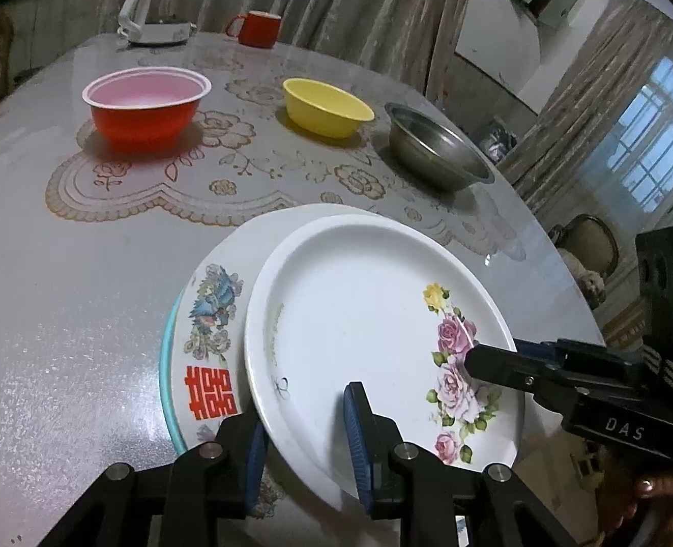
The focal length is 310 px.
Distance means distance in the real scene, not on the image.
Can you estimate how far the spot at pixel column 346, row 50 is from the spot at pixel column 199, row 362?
Approximately 2.042 metres.
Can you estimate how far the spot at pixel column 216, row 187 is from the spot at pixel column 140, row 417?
Approximately 0.174 metres.
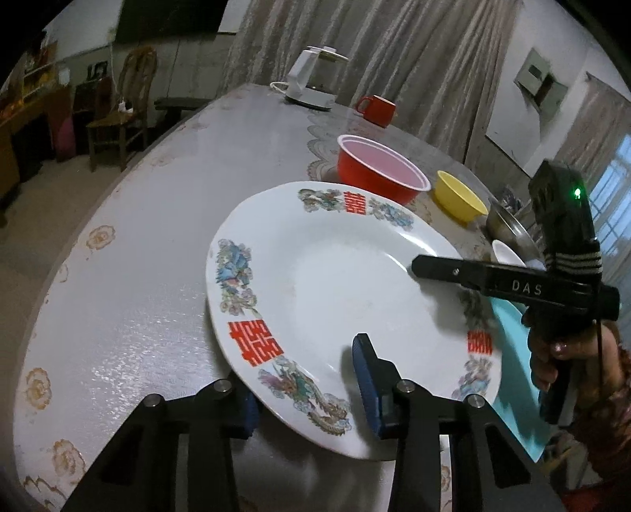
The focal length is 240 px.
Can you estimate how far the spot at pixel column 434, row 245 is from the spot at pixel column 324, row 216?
Approximately 0.100 metres.
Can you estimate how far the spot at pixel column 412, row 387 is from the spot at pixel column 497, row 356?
Approximately 0.104 metres.
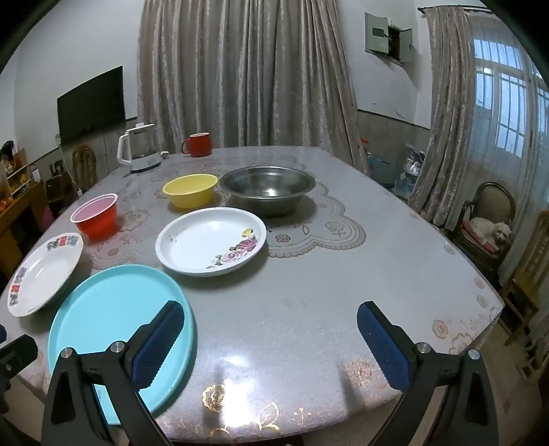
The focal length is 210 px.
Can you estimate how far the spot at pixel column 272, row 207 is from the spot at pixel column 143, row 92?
Approximately 2.005 metres.
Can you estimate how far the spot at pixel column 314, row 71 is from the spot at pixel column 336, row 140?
Approximately 0.694 metres.
